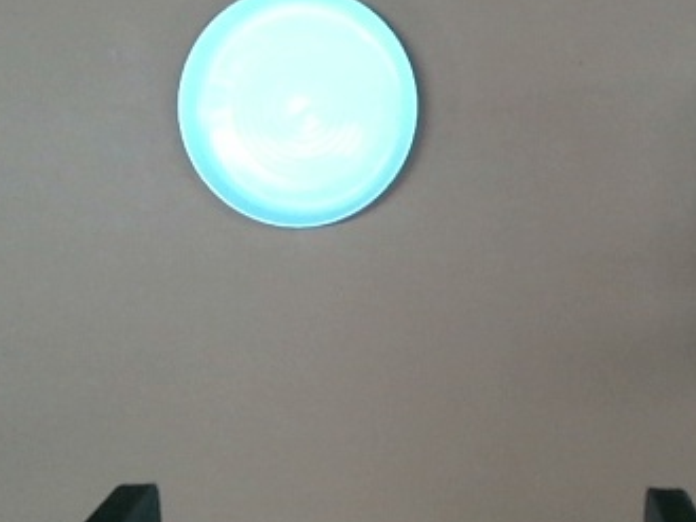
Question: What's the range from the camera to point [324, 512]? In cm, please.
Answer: 68.2 cm.

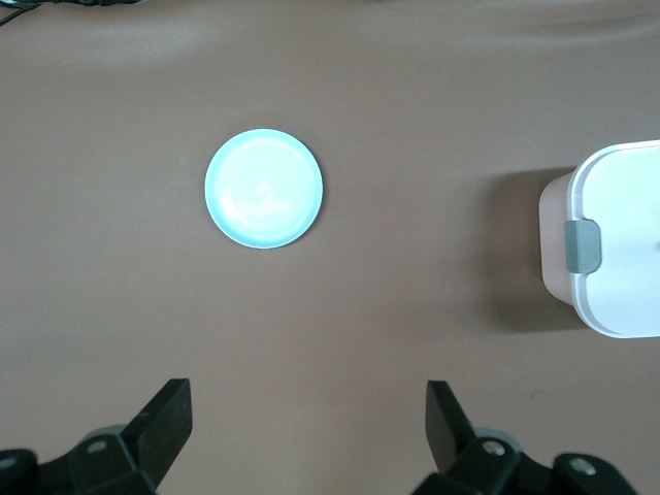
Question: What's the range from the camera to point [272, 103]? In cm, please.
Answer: 63.2 cm.

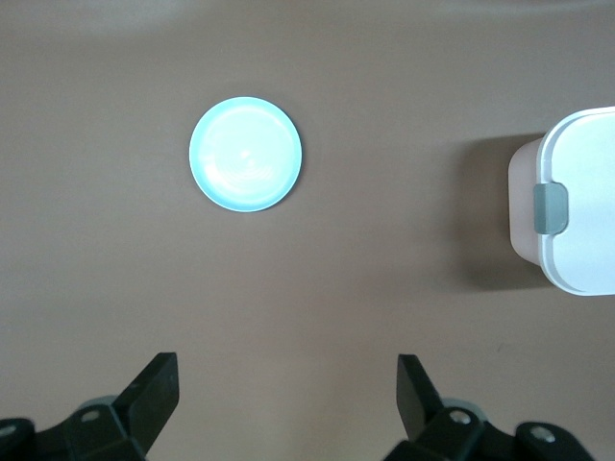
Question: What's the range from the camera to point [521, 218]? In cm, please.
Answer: 56.2 cm.

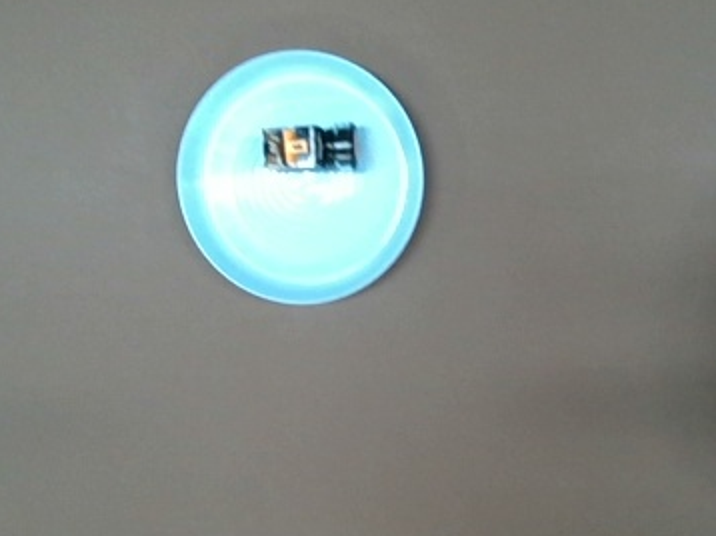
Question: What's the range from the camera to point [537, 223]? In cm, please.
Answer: 58.5 cm.

